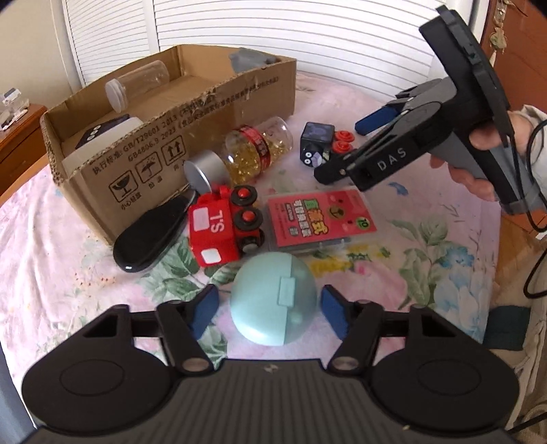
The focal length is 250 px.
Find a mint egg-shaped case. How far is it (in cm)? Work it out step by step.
Position in the image: (271, 301)
Edges: (270, 346), (279, 251)
Size in the image = sqrt((279 - 270)^2 + (346 - 251)^2) = 95 px
True size: about 5.5 cm
Distance = focal length * true size / size in the image = 250 * 5.5 / 95 = 14.5 cm
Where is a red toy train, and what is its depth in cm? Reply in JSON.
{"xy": [222, 229], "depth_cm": 15.9}
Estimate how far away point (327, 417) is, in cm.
4.2
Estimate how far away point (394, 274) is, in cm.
16.9
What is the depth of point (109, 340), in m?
0.062
